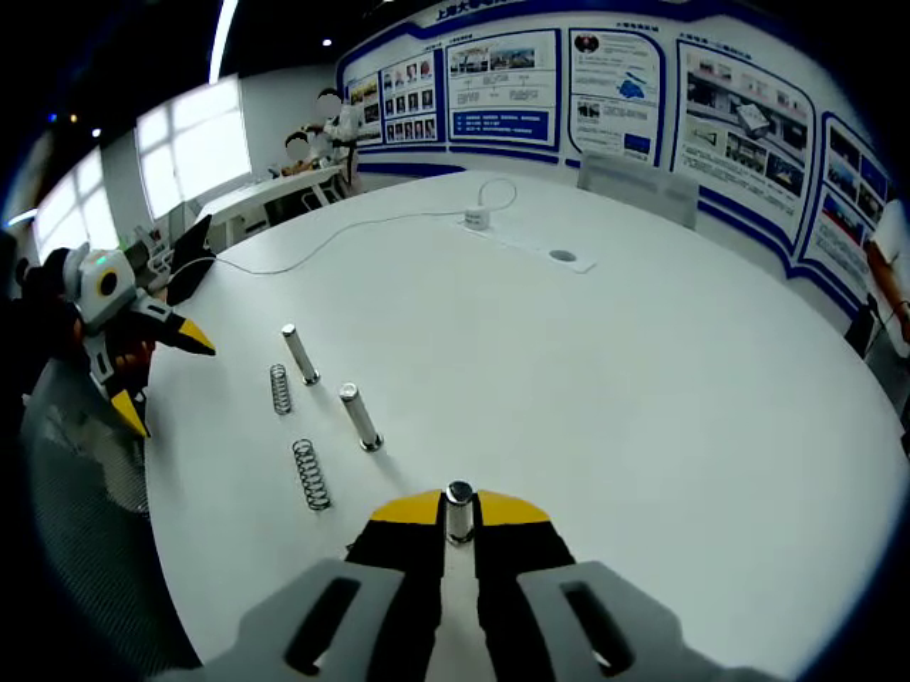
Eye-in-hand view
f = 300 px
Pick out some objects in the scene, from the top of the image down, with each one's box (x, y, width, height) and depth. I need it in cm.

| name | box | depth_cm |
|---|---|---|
| white chair | [577, 152, 121, 78] | 70.5 |
| white desk | [198, 166, 143, 80] | 136.1 |
| white power adapter | [465, 205, 26, 27] | 47.5 |
| metal spring | [270, 364, 21, 51] | 22.9 |
| metal spring | [291, 439, 40, 73] | 16.8 |

